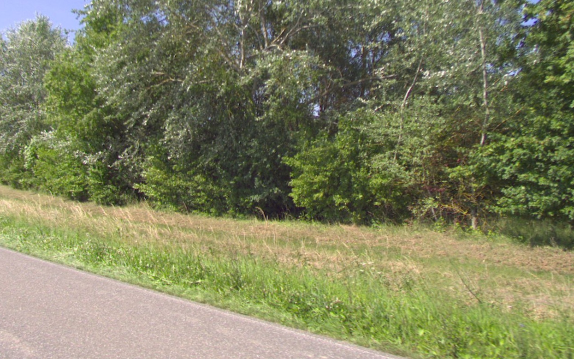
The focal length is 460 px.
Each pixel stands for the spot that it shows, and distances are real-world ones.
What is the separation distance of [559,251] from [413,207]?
15.9ft

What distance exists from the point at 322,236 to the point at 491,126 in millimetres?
5278

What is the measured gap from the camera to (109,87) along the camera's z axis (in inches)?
728

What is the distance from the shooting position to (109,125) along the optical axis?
23.0 meters

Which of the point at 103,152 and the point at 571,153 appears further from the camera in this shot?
the point at 103,152

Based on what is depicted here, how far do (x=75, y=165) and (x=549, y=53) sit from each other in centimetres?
2060

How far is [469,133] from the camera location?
45.2ft

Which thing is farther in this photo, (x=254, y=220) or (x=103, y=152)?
(x=103, y=152)

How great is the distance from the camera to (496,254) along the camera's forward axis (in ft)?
38.1

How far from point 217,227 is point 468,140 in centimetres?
847

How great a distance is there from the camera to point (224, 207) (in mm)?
18107

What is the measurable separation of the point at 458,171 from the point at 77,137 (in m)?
17.5

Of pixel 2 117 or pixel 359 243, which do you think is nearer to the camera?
pixel 359 243

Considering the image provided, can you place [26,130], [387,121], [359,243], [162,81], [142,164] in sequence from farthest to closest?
[26,130] → [142,164] → [162,81] → [387,121] → [359,243]

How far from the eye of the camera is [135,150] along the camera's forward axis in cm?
2216

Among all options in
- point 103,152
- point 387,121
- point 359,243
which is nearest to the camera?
point 359,243

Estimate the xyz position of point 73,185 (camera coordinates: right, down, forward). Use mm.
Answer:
(-12257, 374, 25009)

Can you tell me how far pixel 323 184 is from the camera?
1487 centimetres

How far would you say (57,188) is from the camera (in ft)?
93.2

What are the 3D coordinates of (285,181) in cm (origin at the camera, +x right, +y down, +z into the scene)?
(-12, 7, 1825)

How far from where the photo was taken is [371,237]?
536 inches

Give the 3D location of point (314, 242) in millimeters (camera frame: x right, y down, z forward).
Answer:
(759, 1744, 13604)

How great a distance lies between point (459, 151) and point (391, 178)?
7.39 ft
